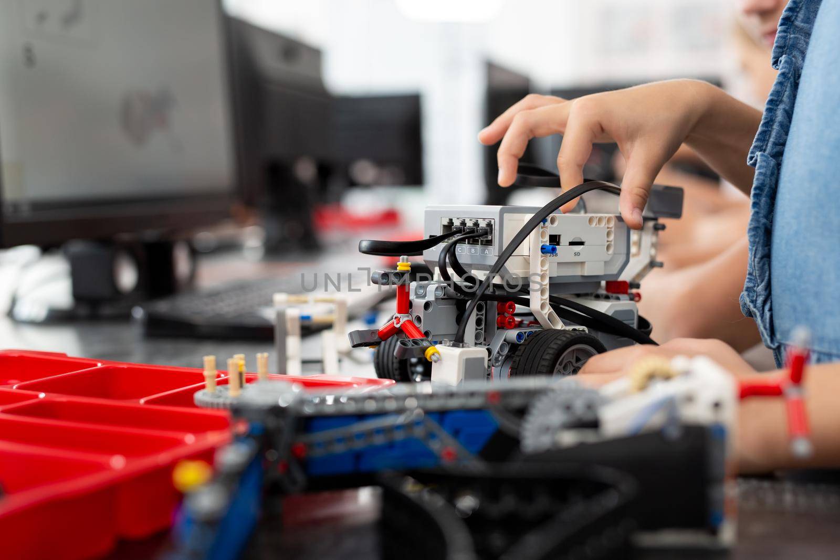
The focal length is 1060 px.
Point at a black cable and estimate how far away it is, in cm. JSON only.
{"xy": [558, 306], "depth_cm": 71.0}
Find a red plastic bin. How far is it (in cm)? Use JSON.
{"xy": [116, 382], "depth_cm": 71.9}
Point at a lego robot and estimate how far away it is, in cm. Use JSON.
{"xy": [516, 289], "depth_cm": 69.7}
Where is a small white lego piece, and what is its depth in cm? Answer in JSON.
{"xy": [541, 278], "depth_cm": 68.8}
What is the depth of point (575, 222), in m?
0.712
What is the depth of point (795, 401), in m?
0.498
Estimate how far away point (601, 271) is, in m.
0.738
